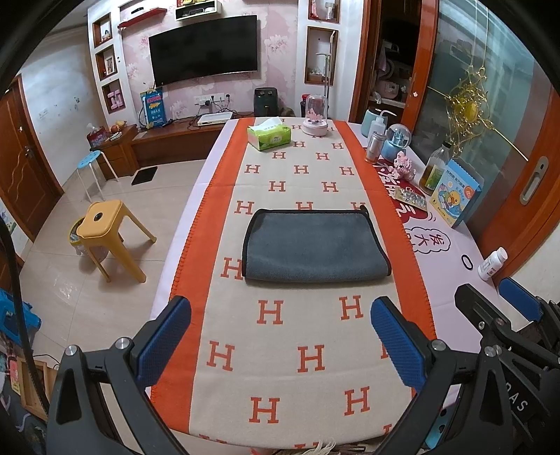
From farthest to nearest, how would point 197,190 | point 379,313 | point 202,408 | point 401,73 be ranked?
point 401,73 → point 197,190 → point 202,408 → point 379,313

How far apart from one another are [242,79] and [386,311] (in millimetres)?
2326

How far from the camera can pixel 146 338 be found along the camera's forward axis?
0.069 meters

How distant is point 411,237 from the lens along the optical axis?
1.571 ft

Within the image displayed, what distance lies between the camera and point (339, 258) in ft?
1.387

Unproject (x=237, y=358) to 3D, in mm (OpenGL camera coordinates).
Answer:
(-68, -200, -310)

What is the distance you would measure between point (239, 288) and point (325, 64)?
213.2cm

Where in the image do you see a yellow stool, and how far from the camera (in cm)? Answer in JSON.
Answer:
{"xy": [105, 235], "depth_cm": 86.6}

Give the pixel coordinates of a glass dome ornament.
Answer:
(315,117)

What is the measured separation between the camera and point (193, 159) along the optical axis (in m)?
1.993

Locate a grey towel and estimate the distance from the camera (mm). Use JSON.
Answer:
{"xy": [315, 245], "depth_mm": 447}

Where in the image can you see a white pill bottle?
(492, 263)

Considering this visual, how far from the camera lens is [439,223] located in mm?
517

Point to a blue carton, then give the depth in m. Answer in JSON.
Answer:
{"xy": [455, 194], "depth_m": 0.464}

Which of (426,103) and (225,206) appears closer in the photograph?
(225,206)

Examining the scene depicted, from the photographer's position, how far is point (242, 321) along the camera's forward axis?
35.2cm

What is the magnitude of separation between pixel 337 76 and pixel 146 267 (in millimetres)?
2300

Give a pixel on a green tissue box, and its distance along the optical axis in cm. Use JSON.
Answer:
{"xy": [270, 137], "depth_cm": 68.8}

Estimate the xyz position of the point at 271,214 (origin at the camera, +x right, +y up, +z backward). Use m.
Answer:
(-0.018, 0.053, -0.502)

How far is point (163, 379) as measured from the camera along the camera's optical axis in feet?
0.884

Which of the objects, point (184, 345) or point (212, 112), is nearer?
point (184, 345)

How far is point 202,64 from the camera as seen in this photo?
1.497m

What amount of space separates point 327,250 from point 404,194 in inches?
14.25
